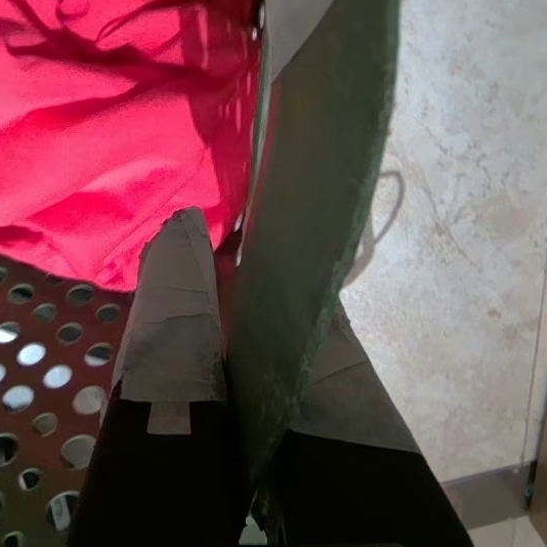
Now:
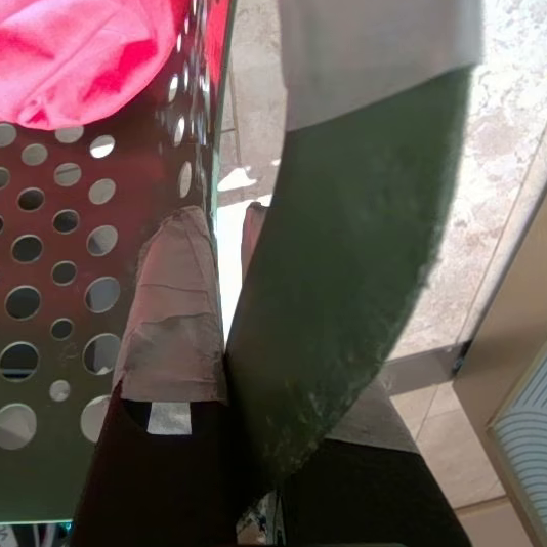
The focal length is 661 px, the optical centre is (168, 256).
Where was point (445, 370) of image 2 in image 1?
[517, 499]
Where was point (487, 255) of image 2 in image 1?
[530, 351]
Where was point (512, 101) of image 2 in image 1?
[513, 184]
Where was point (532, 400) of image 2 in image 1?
out of view
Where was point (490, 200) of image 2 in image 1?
[517, 287]
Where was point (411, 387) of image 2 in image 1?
[485, 520]
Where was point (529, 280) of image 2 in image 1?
out of view
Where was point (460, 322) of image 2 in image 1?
[520, 434]
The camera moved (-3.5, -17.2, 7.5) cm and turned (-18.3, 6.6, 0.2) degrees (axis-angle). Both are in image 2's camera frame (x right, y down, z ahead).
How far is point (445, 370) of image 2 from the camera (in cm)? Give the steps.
Match in image 1: (517, 499)
Lens distortion: small
With the camera's turn undone = (517, 499) rotated by (18.3, -6.6, -0.2) degrees = (408, 271)
Disparity in y = 271 − 370 = -99 px
Pixels from centre = 271 − 256 = 15 px
Depth = (focal length × move down − pixels from centre × move ahead) / disparity = (661 × (-17.2) − 15 × 7.5) / (-99) = (-11369.2 − 112.5) / (-99) = -11481.7 / (-99) = 116.0 cm
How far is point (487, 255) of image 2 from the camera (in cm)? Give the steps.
Match in image 1: (530, 351)
Lens distortion: small
With the camera's turn undone = (530, 351) rotated by (18.3, -6.6, -0.2) degrees = (438, 137)
Disparity in y = 137 − 255 = -118 px
Pixels from centre = 137 − 256 = -119 px
Depth = (focal length × move down − pixels from centre × move ahead) / disparity = (661 × (-17.2) − (-119) × 7.5) / (-118) = (-11369.2 − (-892.5)) / (-118) = -10476.7 / (-118) = 88.8 cm
